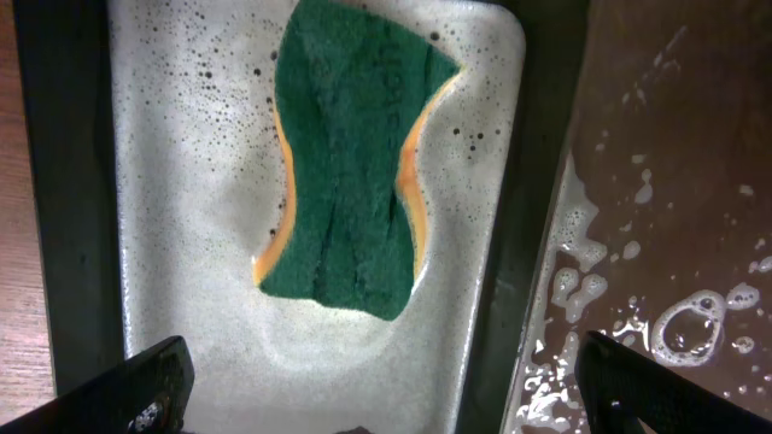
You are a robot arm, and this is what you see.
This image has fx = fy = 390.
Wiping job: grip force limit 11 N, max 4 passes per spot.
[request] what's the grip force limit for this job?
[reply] 11 N
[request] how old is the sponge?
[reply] Can't tell from a photo.
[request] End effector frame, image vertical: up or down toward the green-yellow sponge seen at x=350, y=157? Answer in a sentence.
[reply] From the wrist cam's viewpoint, getting the tool on the green-yellow sponge seen at x=350, y=157 means going up.
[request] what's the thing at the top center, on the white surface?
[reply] A green and yellow-orange sponge.
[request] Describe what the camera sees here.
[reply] A green and yellow-orange sponge sits on a speckled white surface with a dark border, next to a wet brown surface with puddles and suds, and dark gripper fingers show at the bottom corners.
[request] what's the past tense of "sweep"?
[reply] The past tense of "sweep" is "swept".
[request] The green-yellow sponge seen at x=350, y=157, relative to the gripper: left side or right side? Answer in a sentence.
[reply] The green-yellow sponge seen at x=350, y=157 lies to the gripper's left.
